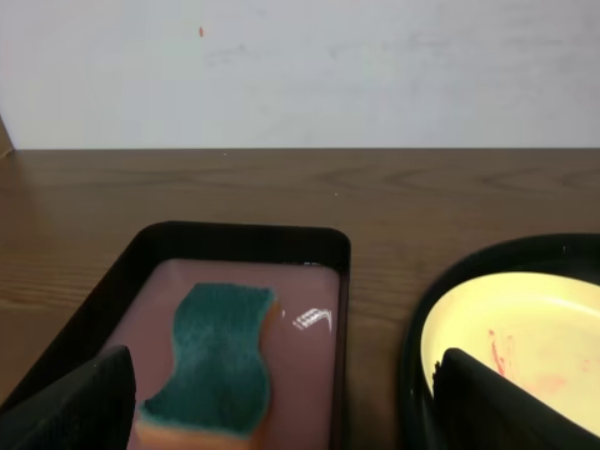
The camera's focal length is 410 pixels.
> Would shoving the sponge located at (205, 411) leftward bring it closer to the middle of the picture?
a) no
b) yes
a)
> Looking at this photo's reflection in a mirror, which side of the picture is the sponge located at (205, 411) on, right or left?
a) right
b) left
a)
